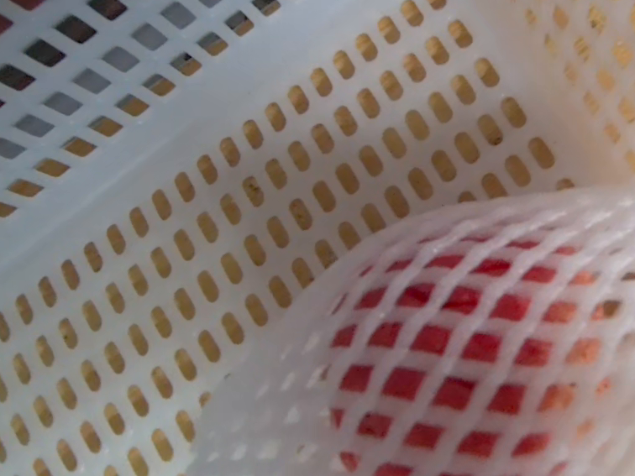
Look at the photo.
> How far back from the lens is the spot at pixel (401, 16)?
7.4 inches
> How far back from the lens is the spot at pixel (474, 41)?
7.1 inches
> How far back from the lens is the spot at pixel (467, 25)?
7.1 inches
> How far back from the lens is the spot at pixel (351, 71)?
7.6 inches
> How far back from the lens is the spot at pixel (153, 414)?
8.5 inches
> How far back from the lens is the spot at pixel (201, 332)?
8.3 inches
